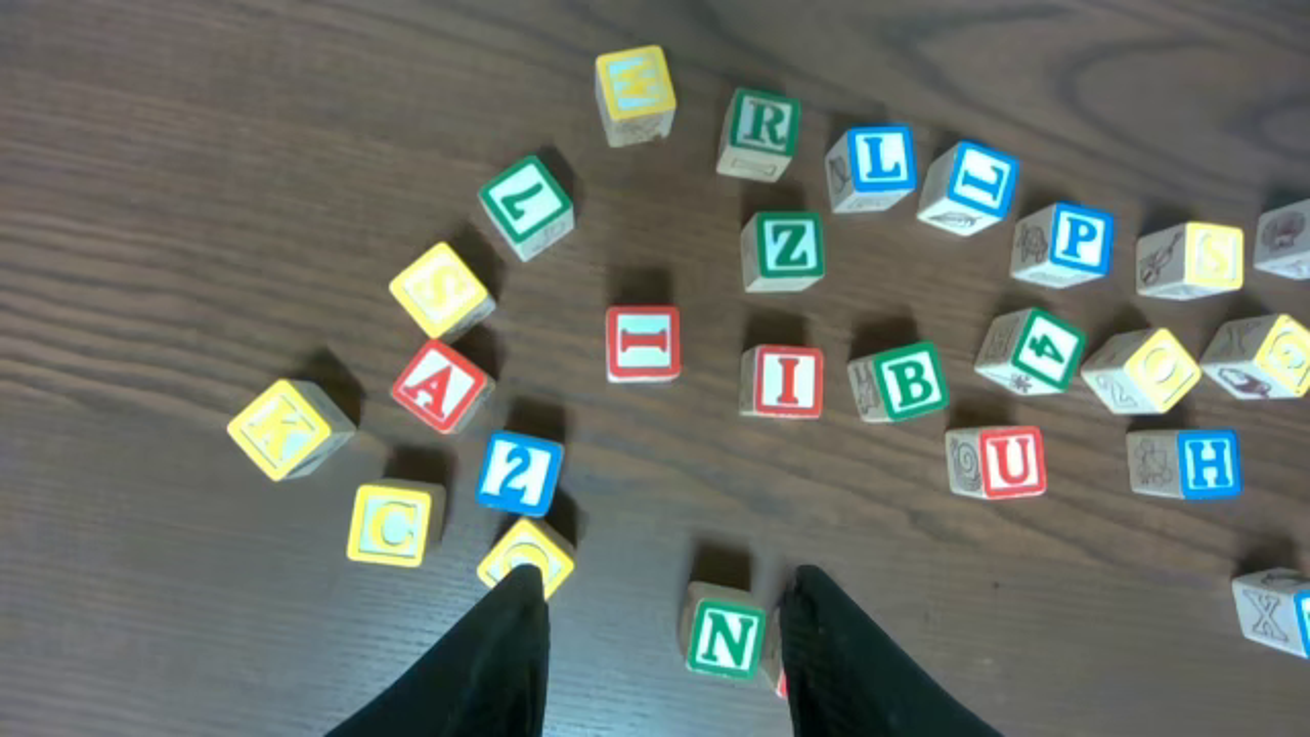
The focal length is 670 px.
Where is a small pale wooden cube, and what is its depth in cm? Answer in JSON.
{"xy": [1257, 355], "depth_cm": 31.1}
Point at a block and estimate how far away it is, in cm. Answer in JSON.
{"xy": [289, 428], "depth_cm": 26.4}
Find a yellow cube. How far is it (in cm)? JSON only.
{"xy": [535, 545], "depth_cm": 27.0}
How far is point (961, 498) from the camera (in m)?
0.322
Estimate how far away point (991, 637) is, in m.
0.318
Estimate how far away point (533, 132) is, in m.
0.315
